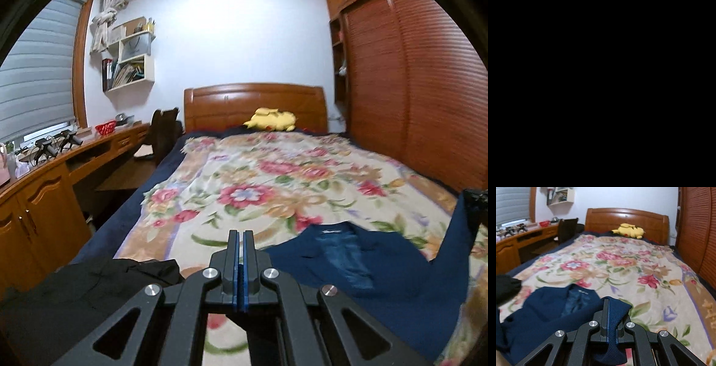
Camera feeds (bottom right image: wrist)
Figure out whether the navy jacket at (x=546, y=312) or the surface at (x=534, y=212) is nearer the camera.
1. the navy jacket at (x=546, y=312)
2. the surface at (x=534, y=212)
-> 1
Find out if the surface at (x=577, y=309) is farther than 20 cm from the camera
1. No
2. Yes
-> 2
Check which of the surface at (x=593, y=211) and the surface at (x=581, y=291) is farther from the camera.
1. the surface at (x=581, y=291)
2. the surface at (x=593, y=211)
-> 2
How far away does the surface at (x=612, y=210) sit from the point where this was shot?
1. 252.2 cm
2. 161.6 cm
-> 2
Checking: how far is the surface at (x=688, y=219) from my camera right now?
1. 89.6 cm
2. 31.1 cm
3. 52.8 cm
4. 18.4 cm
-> 1
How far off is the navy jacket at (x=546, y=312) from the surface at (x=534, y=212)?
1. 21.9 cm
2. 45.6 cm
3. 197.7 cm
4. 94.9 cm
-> 3
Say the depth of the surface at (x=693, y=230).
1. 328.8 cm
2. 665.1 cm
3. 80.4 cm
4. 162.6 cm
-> 3
